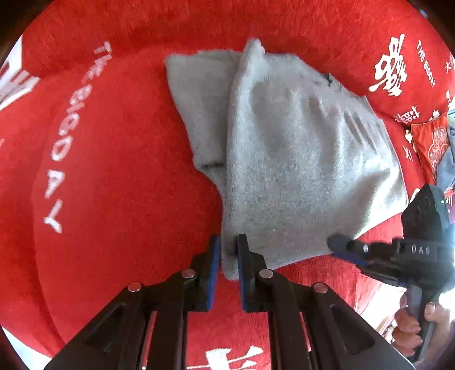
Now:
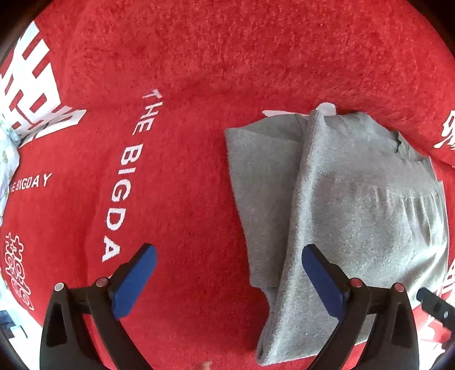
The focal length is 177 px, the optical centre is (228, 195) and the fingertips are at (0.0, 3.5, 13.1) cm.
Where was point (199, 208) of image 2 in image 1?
[141, 117]
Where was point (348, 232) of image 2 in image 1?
[290, 121]
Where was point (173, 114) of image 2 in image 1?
[120, 59]
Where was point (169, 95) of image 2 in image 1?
[117, 47]
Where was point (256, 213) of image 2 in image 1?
[193, 104]
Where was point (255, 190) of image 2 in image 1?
[193, 89]
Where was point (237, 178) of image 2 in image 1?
[175, 85]
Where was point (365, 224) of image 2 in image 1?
[305, 120]
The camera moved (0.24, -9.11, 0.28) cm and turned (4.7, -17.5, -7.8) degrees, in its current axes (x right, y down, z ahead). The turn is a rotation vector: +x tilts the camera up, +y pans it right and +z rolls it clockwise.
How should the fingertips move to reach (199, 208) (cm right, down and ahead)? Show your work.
Match in image 1: (141, 117)
Lens distortion: too large to triangulate
Depth by eye ≈ 17.7 cm
Right of the camera = (x − centre x) × depth / focal length = (199 − 228) × 17.7 / 177 = -2.9 cm
Down from the camera = (y − centre y) × depth / focal length = (208 − 195) × 17.7 / 177 = 1.3 cm
From the fingertips = (right, down, depth) − fingertips = (-2.9, 1.3, 17.7) − (0.0, 3.5, 13.1) = (-2.9, -2.2, 4.6) cm
Between the fingers? no
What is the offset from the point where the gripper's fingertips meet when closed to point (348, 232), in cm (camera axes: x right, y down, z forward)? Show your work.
Match in image 1: (290, 121)
Lens distortion: too large to triangulate
Depth by eye ≈ 15.0 cm
Right of the camera ≈ 12.5 cm
Down from the camera ≈ 3.9 cm
From the fingertips = (right, down, depth) − fingertips = (12.5, 3.9, 15.0) − (0.0, 3.5, 13.1) = (12.5, 0.4, 1.9) cm
Between the fingers? no
